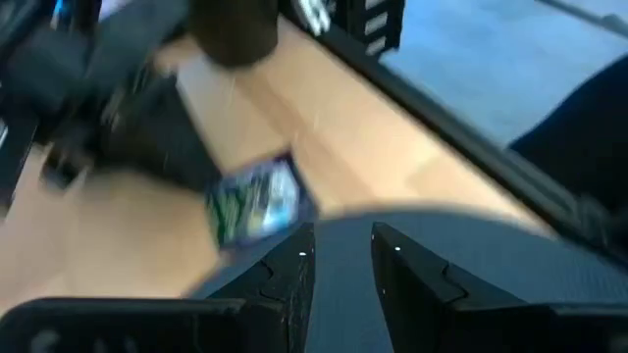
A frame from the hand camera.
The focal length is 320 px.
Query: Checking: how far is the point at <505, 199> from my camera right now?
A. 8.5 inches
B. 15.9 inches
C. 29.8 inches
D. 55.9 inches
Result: A. 8.5 inches
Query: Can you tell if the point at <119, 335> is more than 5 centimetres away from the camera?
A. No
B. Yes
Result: A. No
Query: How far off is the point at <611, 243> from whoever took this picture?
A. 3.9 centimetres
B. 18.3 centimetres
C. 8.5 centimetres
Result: B. 18.3 centimetres
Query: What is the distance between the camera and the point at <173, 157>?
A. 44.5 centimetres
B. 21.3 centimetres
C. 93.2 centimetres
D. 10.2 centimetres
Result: B. 21.3 centimetres
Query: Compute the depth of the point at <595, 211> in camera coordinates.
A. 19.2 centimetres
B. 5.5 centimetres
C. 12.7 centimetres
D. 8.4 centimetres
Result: A. 19.2 centimetres
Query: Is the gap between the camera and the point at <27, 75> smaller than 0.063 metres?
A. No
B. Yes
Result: A. No
